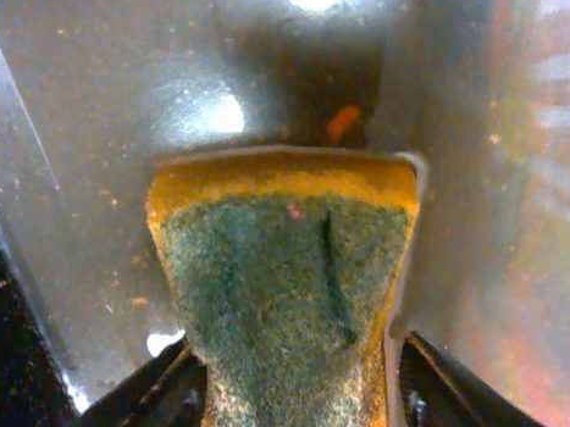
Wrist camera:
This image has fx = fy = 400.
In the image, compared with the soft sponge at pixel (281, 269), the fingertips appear lower.
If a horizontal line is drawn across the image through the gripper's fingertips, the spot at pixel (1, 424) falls below it.
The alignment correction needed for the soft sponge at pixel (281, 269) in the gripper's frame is 0.4 centimeters to the left and 3.0 centimeters up.
